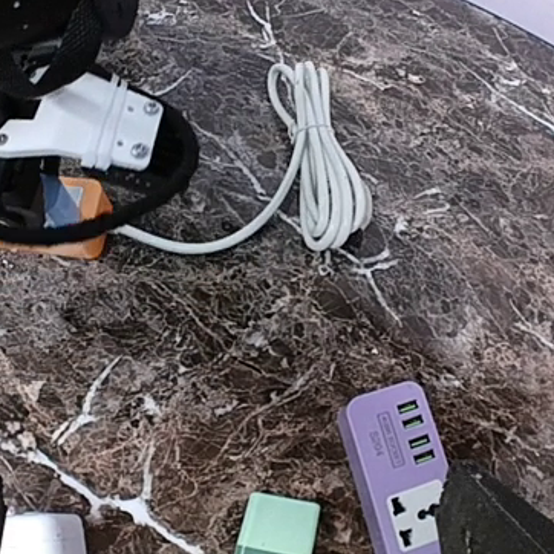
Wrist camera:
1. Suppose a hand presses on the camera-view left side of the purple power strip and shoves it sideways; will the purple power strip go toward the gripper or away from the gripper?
away from the gripper
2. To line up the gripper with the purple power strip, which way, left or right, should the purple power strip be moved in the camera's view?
left
